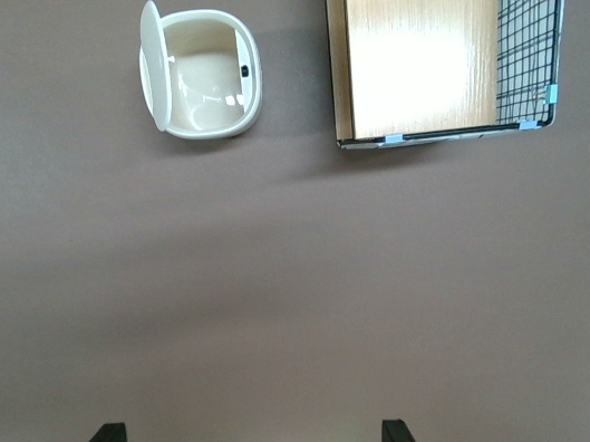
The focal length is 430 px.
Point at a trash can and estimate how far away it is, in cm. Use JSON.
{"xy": [202, 76], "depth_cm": 59.0}
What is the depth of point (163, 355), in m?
0.70
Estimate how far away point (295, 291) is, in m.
0.68
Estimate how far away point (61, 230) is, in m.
0.65
